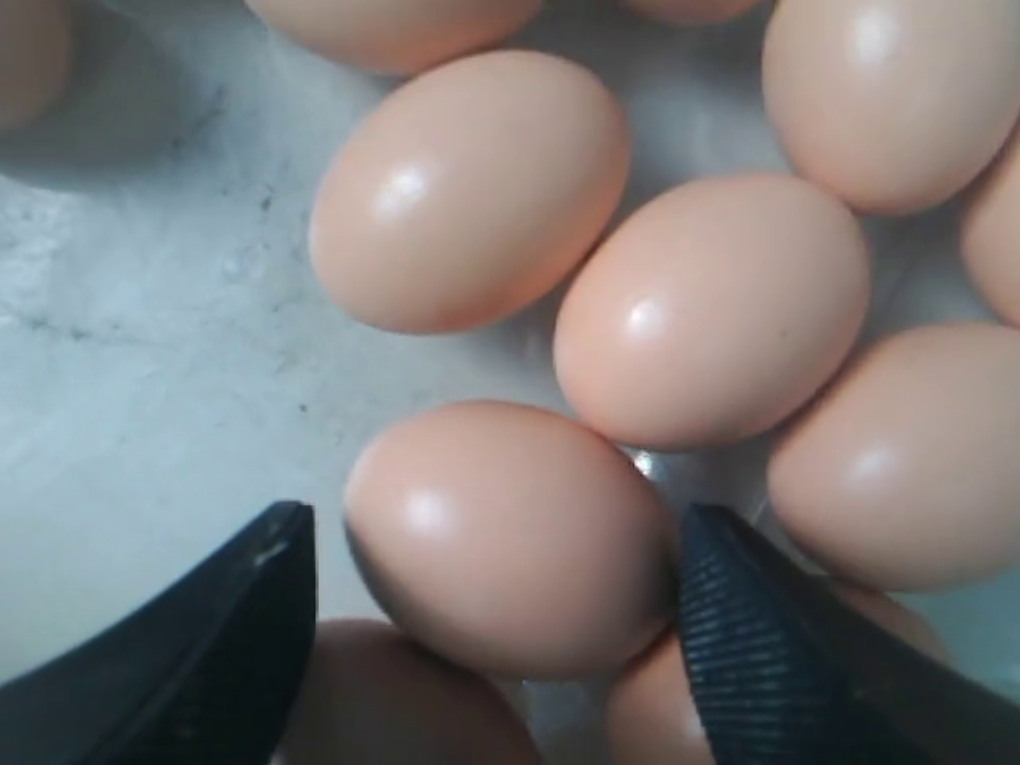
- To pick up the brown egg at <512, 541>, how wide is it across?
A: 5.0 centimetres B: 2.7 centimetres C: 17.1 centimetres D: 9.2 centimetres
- A
